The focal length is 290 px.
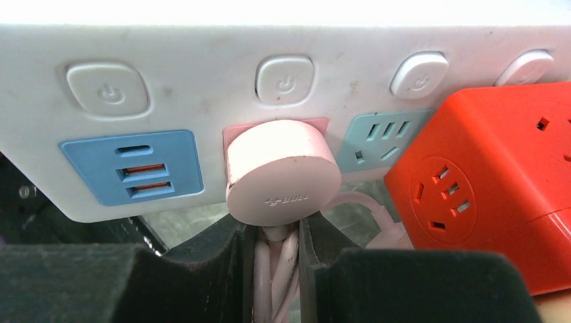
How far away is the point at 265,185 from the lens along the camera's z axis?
88 mm

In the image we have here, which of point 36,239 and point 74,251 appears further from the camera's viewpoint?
point 36,239

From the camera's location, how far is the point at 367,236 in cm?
23.3

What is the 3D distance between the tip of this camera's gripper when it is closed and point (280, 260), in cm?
4.2

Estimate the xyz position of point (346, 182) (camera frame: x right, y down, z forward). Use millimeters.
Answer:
(25, 10, 131)

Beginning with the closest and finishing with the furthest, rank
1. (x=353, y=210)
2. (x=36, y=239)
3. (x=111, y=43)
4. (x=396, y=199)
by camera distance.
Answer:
(x=111, y=43) < (x=396, y=199) < (x=353, y=210) < (x=36, y=239)

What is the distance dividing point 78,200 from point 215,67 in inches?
2.61

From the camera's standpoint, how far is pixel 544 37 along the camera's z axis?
96mm

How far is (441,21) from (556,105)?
0.182 ft

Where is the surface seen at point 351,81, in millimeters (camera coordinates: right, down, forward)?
(19, -24, 89)

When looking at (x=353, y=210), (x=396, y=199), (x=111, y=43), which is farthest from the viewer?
(x=353, y=210)

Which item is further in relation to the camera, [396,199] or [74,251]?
[396,199]

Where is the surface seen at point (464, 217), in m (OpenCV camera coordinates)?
(0.059, 0.019, 0.098)

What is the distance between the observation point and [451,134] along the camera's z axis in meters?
0.099

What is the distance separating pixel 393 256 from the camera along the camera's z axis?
1.28 inches

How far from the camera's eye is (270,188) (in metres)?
0.090

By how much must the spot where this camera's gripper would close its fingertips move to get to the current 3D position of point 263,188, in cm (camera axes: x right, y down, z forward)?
(-0.3, -1.0, -6.0)

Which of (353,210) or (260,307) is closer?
(260,307)

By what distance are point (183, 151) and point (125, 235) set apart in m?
0.215

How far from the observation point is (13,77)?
0.201 ft

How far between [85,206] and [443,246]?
12.8 centimetres

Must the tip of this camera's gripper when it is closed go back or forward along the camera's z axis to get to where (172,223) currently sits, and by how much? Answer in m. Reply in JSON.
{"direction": "forward", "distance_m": 0.105}

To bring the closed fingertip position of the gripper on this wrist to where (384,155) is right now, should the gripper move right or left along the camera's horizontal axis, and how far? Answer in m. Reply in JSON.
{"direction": "right", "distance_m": 0.046}

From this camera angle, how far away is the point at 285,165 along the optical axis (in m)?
0.084

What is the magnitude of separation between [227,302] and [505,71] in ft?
0.389

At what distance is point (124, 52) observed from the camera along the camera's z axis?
0.064 metres

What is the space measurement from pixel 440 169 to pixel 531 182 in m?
0.029
